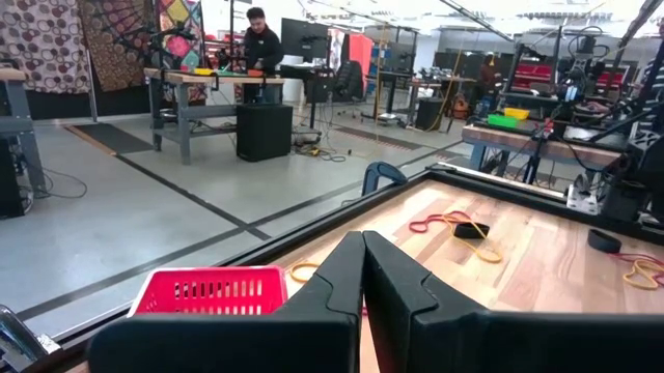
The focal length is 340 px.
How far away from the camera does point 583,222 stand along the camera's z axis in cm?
63.4

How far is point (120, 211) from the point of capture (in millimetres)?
2319

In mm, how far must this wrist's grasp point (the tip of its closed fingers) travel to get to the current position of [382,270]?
31

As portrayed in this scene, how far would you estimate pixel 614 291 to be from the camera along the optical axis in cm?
42.7

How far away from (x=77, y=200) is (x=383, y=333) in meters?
2.993

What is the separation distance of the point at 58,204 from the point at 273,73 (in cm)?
220.2

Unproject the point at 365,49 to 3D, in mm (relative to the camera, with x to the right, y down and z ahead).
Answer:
(459, -2044, 4871)

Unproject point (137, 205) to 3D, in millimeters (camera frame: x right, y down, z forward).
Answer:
(-1430, 116, 2430)

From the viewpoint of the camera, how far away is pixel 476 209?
0.646m

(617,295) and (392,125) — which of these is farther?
(392,125)

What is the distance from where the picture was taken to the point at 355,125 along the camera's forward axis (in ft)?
18.012

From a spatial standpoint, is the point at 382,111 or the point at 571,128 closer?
the point at 571,128

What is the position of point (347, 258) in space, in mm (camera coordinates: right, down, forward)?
(3, 17, 83)

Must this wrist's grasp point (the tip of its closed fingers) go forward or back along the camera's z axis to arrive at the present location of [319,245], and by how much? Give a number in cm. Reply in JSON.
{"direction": "forward", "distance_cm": 35.4}

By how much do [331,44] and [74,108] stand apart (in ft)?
10.955

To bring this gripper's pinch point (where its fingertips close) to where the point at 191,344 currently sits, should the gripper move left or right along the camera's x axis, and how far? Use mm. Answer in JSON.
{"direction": "left", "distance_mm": 25}

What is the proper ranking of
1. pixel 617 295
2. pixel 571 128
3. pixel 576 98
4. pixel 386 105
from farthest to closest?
pixel 386 105, pixel 571 128, pixel 576 98, pixel 617 295

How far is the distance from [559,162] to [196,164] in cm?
309.0

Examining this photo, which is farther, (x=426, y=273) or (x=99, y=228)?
(x=99, y=228)

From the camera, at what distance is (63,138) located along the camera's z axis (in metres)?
3.744

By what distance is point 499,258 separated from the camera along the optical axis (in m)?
0.478

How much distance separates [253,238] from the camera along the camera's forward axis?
2.188m

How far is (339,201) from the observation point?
2911mm

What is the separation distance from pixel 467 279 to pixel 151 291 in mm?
351

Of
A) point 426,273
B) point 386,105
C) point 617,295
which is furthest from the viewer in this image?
point 386,105

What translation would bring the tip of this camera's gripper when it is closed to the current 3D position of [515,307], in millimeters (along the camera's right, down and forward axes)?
(195, 114, 268)

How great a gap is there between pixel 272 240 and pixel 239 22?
4.153 m
